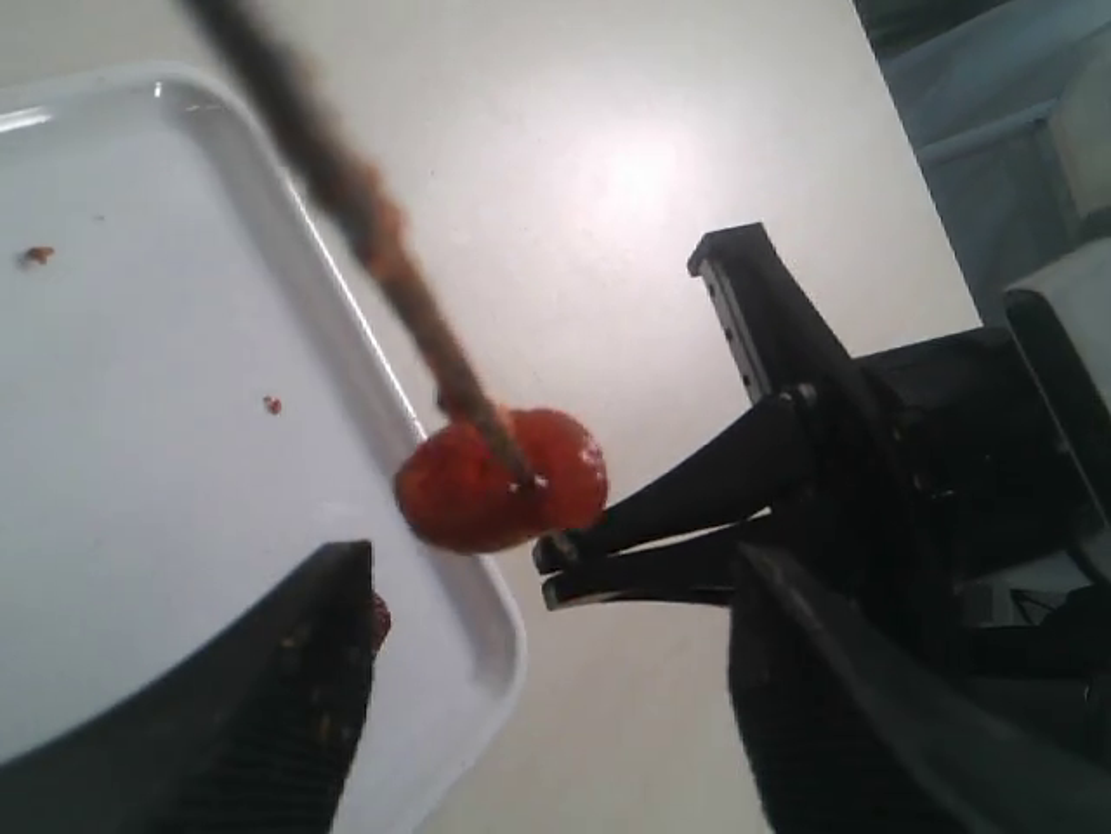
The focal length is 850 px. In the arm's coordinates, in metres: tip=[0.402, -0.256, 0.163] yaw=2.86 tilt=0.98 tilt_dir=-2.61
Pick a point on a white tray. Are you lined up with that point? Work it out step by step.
White tray: pixel (160, 499)
Spot straight below the gripper: (97, 616)
Offset right in the picture ≈ 0.013 m
Offset up in the picture ≈ 0.034 m
Picture right, in the arm's axes = (cos(yaw), sin(yaw)) = (cos(2.86), sin(2.86)) = (-0.961, 0.278)
Picture up, in the arm's axes = (-sin(yaw), cos(yaw)) = (-0.278, -0.961)
Move = offset right × picture right + offset up × picture up = 0.013 × (-0.961, 0.278) + 0.034 × (-0.278, -0.961) = (-0.022, -0.029) m
Target = tip + move = (0.402, -0.256) + (-0.022, -0.029) = (0.380, -0.285) m
Length of the move = √((-0.022)² + (-0.029)²) = 0.036 m
Lined up (within 0.02 m)? 0.036 ≥ 0.02, so no
